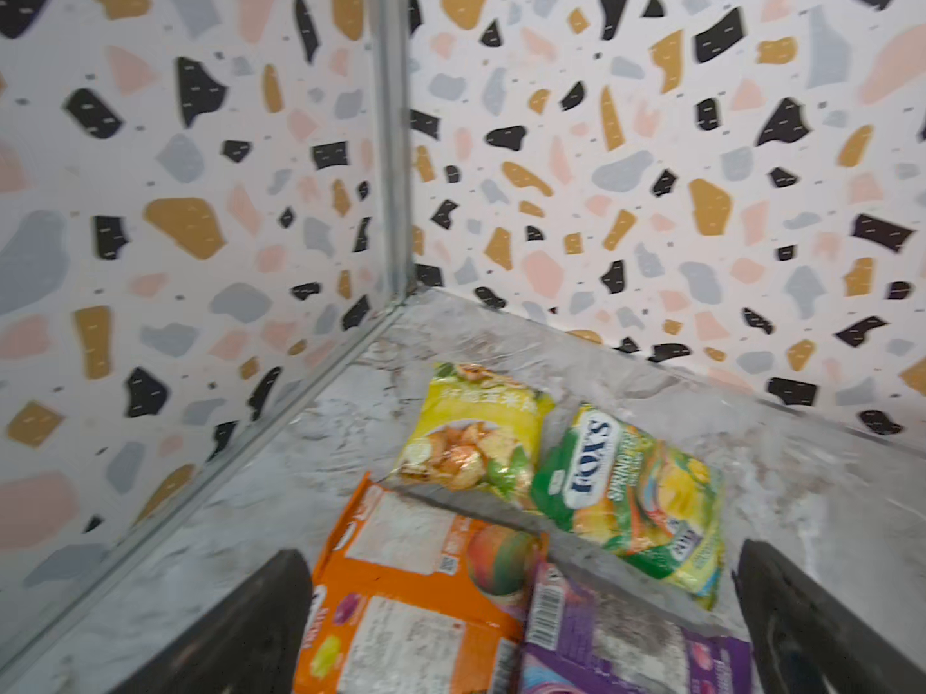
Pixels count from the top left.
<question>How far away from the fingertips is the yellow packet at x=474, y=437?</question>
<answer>26.3 centimeters</answer>
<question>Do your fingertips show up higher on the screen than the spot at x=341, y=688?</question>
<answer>yes</answer>
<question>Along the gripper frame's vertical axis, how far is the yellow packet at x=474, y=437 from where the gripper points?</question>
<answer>down 14.9 centimeters</answer>
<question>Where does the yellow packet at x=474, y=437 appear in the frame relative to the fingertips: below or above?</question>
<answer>above</answer>
